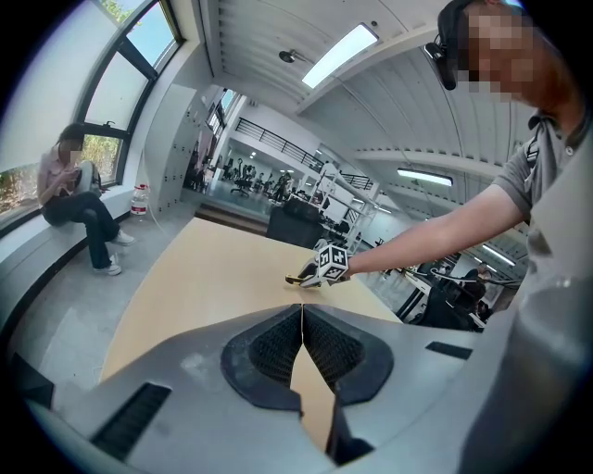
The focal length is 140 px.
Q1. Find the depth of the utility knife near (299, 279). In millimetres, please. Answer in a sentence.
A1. The range from the camera to the utility knife near (299, 279) is 502 mm.

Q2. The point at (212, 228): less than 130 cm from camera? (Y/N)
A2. Y

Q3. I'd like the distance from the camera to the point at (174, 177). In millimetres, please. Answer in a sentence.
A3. The z-distance from the camera to the point at (174, 177) is 1597 mm.

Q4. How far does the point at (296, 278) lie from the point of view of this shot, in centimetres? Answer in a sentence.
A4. The point at (296, 278) sits 50.2 cm from the camera.

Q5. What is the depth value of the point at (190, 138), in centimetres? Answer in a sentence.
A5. From the lens, the point at (190, 138) is about 155.4 cm away.

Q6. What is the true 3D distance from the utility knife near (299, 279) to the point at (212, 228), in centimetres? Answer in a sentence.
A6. Going straight from the utility knife near (299, 279) to the point at (212, 228) covers 49.7 cm.

